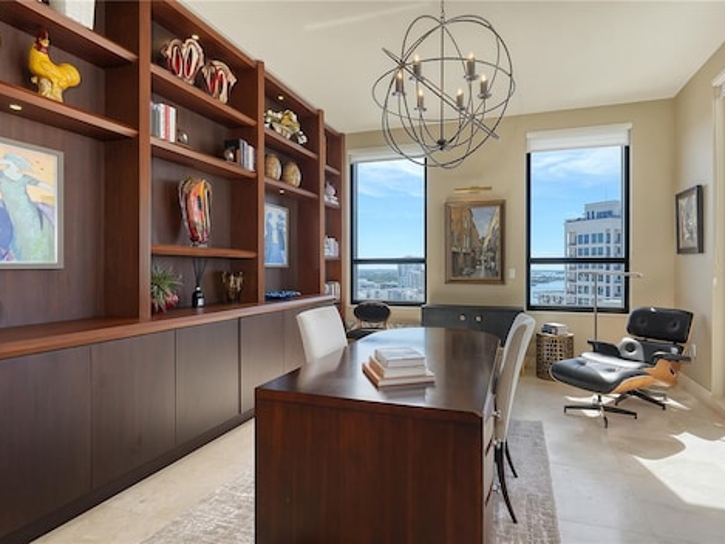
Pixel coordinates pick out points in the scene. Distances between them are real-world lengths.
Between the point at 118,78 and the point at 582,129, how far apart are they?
4.37 metres

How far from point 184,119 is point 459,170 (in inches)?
123

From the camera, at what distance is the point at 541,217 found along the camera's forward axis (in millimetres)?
4805

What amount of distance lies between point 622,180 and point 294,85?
12.3 feet

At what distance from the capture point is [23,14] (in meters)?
2.17

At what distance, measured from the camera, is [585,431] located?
286 centimetres

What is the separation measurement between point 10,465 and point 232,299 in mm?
2048

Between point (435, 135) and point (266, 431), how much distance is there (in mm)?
4533

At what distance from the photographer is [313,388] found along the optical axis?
1522mm

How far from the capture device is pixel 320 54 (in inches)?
138

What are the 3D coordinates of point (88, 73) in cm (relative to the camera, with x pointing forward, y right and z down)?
(264, -168, -122)

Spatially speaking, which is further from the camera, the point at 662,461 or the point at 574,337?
the point at 574,337

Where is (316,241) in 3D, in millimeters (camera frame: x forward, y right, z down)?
(4782, -521, -349)

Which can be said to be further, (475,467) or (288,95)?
(288,95)

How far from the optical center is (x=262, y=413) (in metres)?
1.50

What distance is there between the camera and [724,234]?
3.17m

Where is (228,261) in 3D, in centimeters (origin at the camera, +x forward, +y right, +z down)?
(382, -121, -9)

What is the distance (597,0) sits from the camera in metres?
2.62

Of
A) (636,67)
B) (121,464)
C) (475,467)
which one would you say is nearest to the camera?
(475,467)

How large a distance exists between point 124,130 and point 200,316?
1208mm

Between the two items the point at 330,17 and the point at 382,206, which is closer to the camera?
the point at 330,17

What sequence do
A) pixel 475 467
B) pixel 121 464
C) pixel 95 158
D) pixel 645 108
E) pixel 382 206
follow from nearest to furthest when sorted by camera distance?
1. pixel 475 467
2. pixel 121 464
3. pixel 95 158
4. pixel 645 108
5. pixel 382 206

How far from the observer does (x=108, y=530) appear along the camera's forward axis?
1.97 metres
